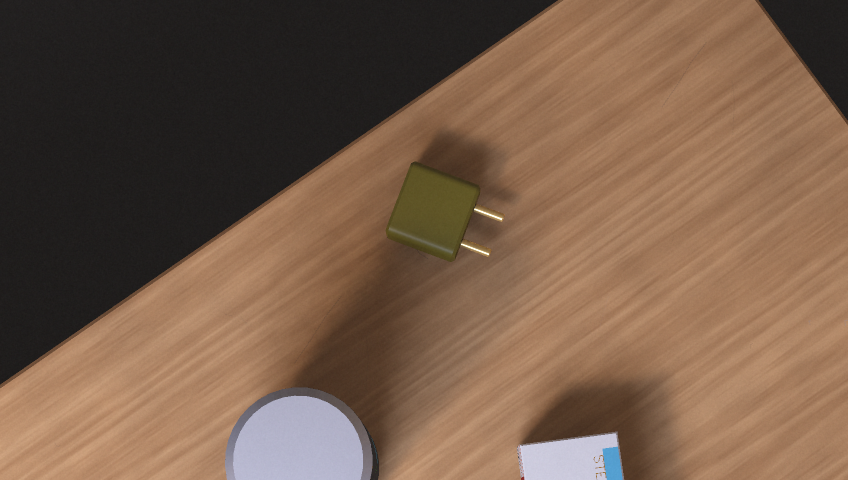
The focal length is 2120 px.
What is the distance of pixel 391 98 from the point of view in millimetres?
1970

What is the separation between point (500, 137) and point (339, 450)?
8.59 inches

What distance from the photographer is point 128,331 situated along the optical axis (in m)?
1.07

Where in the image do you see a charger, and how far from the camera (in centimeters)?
(436,213), 105.4 centimeters

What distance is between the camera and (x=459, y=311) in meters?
1.07

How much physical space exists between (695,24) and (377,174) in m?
0.18

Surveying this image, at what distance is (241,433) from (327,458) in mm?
40

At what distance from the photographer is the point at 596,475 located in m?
1.02

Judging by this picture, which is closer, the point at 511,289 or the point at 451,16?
the point at 511,289

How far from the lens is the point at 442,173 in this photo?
3.471ft

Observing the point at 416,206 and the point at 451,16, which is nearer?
the point at 416,206

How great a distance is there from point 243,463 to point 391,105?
3.455ft

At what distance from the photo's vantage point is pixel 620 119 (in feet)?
3.56

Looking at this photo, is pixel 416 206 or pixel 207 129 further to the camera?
pixel 207 129

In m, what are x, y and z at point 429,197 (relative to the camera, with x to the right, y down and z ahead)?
(0.003, -0.021, 1.055)

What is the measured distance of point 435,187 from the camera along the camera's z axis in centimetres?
105.6

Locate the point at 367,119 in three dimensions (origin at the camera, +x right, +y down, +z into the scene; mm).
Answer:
(-53, -112, 1968)

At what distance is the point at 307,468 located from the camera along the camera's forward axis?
941 mm
